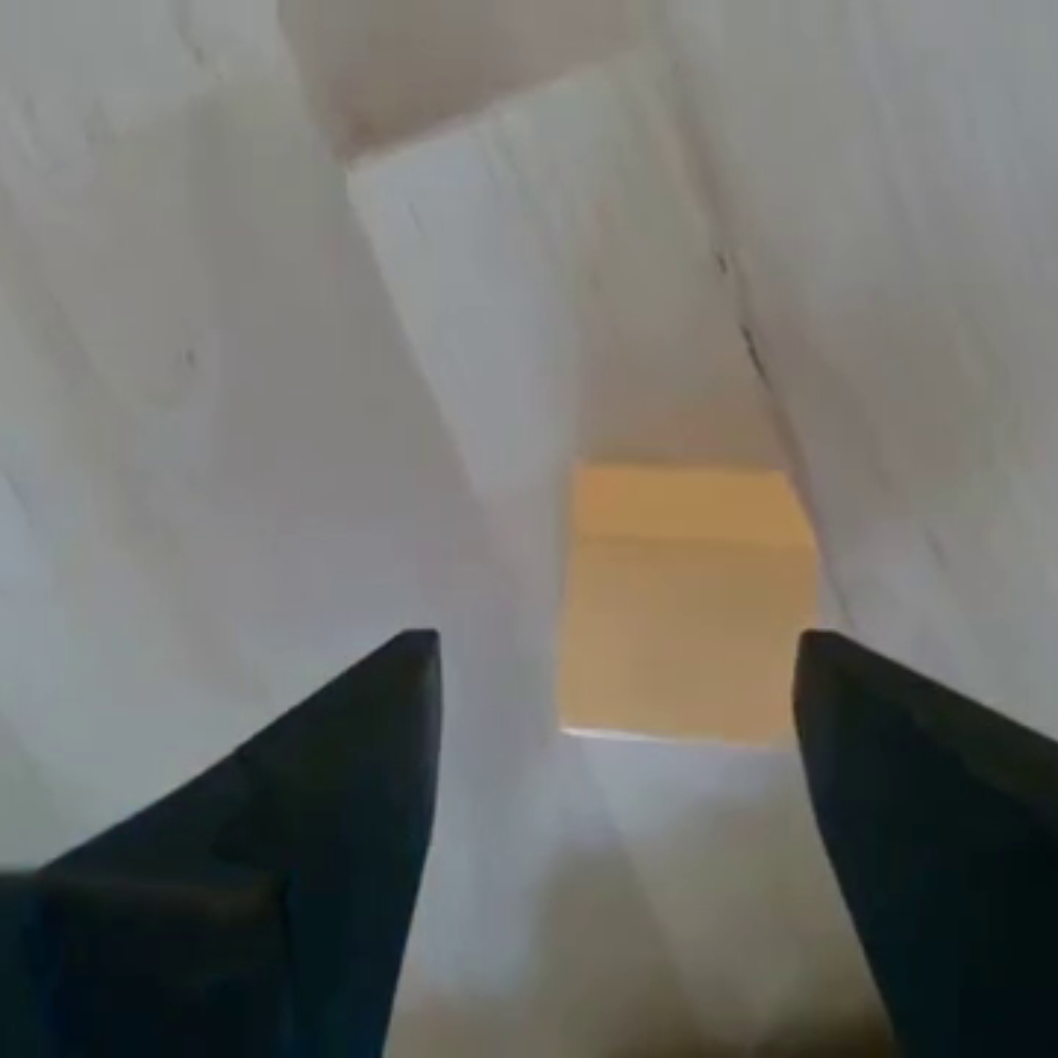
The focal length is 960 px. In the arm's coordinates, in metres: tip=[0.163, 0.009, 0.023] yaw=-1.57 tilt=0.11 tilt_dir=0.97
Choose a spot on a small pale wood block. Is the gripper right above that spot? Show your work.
Small pale wood block: pixel (683, 601)
Where the gripper would land: (626, 631)
Error right in the picture ≈ 0.007 m
Error up in the picture ≈ 0.003 m
Picture right, in the arm's axes = (cos(yaw), sin(yaw)) = (cos(-1.57), sin(-1.57)) = (0.001, -1.000)
Picture up, in the arm's axes = (-sin(yaw), cos(yaw)) = (1.000, 0.001)
Move = error right × picture right + error up × picture up = 0.007 × (0.001, -1.000) + 0.003 × (1.000, 0.001) = (0.003, -0.007) m
Goal = tip + move = (0.163, 0.009) + (0.003, -0.007) = (0.166, 0.002) m
Distance to move = √(0.003² + (-0.007)²) = 0.008 m
Lined up (within 0.02 m)? 0.008 < 0.02, so yes
